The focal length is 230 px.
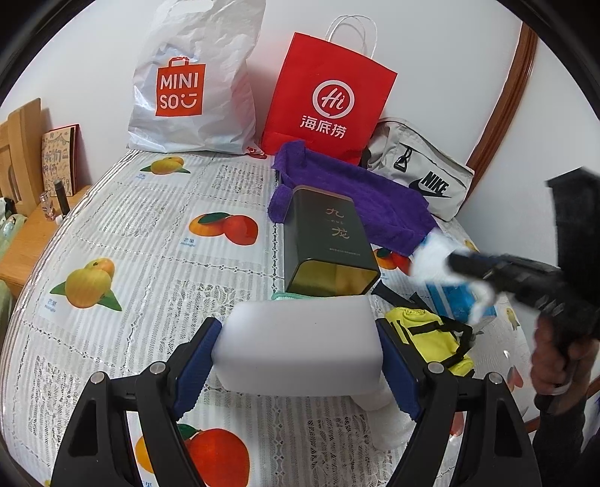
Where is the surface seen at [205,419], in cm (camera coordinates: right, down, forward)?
(-6.6, 11.5, 12.8)

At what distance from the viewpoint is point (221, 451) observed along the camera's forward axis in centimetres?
11.4

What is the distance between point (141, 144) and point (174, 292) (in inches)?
13.24

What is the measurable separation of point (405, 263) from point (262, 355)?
12.17 inches

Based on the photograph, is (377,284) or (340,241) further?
(377,284)

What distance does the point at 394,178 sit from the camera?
48.8cm

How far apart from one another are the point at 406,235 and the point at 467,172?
16.75 inches

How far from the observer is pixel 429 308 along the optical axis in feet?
0.914

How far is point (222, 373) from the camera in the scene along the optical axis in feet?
0.328

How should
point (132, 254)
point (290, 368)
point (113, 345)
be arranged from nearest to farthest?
point (290, 368) → point (113, 345) → point (132, 254)

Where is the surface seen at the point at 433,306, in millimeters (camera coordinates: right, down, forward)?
(200, 67, 290)

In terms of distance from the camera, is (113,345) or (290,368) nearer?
(290,368)

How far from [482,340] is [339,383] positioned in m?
0.342

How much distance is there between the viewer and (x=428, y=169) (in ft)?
1.515

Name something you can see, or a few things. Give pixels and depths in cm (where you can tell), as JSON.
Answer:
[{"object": "white Miniso bag", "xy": [191, 82], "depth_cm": 24.4}, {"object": "red paper bag", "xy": [330, 97], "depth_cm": 36.8}, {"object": "wooden stand", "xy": [26, 232]}, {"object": "grey Nike bag", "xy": [420, 172], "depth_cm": 46.6}, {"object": "white sponge block", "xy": [300, 345], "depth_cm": 10.0}, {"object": "purple towel", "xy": [360, 199], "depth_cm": 42.3}]

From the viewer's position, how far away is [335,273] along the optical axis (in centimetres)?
20.0

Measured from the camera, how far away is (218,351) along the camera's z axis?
9.9 cm

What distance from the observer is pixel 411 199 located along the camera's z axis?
48.2cm
